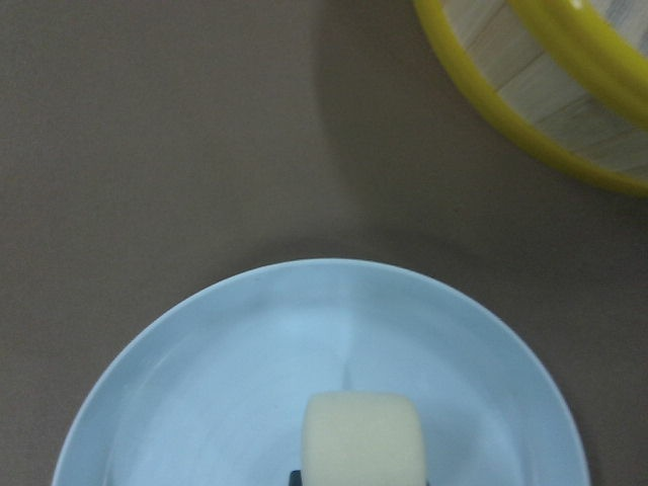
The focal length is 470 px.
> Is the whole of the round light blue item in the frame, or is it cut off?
It is cut off by the bottom edge of the photo.
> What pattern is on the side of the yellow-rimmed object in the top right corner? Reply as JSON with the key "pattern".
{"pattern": "wood-like planks"}
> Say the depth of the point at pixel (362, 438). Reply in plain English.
Estimated at 4.5 inches.
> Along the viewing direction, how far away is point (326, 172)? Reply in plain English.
Its depth is about 7.1 inches.
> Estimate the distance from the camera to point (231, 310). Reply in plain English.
6.6 inches from the camera.
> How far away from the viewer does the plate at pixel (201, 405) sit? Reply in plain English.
It's about 6.8 inches away.
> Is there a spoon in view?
No, there isn't.
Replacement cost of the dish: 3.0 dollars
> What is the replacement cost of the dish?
The replacement cost of the dish is 3.0 dollars.
